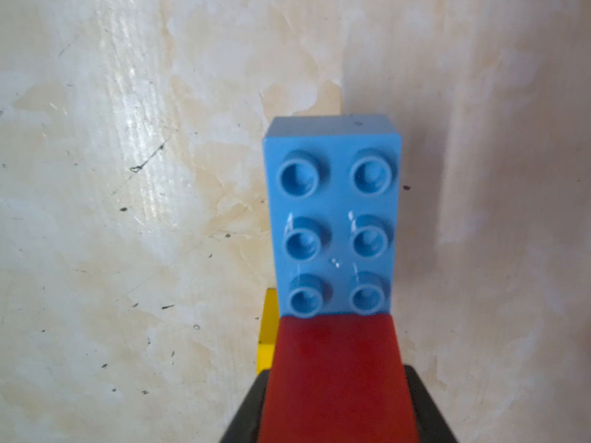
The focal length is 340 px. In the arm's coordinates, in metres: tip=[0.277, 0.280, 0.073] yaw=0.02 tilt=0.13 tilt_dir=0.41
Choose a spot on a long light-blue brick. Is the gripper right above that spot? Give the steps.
Long light-blue brick: pixel (334, 214)
Going straight down, the gripper lands at: (323, 251)
Offset right in the picture: about -0.001 m
Offset up in the picture: about 0.048 m
Picture right, in the arm's axes = (cos(yaw), sin(yaw)) = (cos(0.02), sin(0.02)) = (1.000, 0.020)
Picture up, in the arm's axes = (-sin(yaw), cos(yaw)) = (-0.020, 1.000)
Move = offset right * picture right + offset up * picture up = -0.001 * (1.000, 0.020) + 0.048 * (-0.020, 1.000) = (-0.002, 0.048) m
Goal = tip + move = (0.277, 0.280) + (-0.002, 0.048) = (0.275, 0.328) m
Distance to move = sqrt((-0.002)^2 + 0.048^2) = 0.048 m
Lined up (within 0.02 m)? 0.048 >= 0.02, so no
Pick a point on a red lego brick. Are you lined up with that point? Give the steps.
Red lego brick: pixel (336, 407)
Going straight down, the gripper lands at: (323, 251)
Offset right in the picture: about -0.004 m
Offset up in the picture: about 0.018 m (measured parallel to the ground, though from here the point appears below the landing spot)
Picture right, in the arm's axes = (cos(yaw), sin(yaw)) = (cos(0.02), sin(0.02)) = (1.000, 0.020)
Picture up, in the arm's axes = (-sin(yaw), cos(yaw)) = (-0.020, 1.000)
Move = offset right * picture right + offset up * picture up = -0.004 * (1.000, 0.020) + 0.018 * (-0.020, 1.000) = (-0.004, 0.018) m
Goal = tip + move = (0.277, 0.280) + (-0.004, 0.018) = (0.273, 0.298) m
Distance to move = sqrt((-0.004)^2 + 0.018^2) = 0.018 m
Lined up (within 0.02 m)? 0.018 < 0.02, so yes
